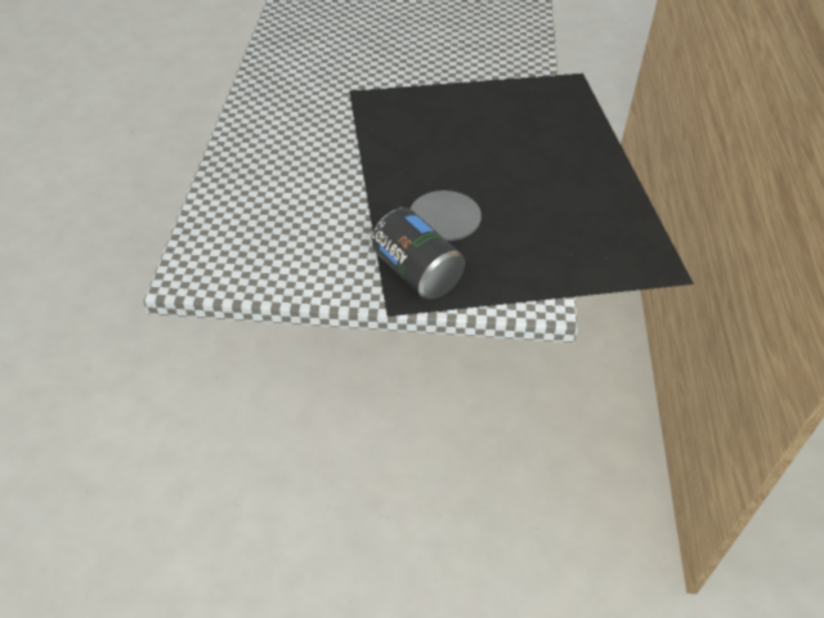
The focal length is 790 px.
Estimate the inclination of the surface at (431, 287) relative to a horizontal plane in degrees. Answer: 90
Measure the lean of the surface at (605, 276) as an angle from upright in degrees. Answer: 90
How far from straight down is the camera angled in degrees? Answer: 41
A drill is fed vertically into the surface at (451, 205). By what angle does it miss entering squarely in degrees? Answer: 0
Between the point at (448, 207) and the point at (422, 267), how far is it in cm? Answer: 19.1
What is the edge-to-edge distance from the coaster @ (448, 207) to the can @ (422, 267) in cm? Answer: 2.4
